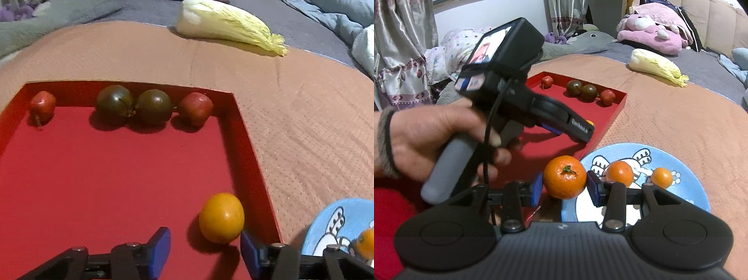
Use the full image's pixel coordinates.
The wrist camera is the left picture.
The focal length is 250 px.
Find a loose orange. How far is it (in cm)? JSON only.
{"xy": [222, 218], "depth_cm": 15.5}
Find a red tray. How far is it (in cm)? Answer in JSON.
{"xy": [89, 180], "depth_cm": 18.9}
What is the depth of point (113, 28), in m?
0.391
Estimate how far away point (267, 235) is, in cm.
16.6
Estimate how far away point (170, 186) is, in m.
0.203
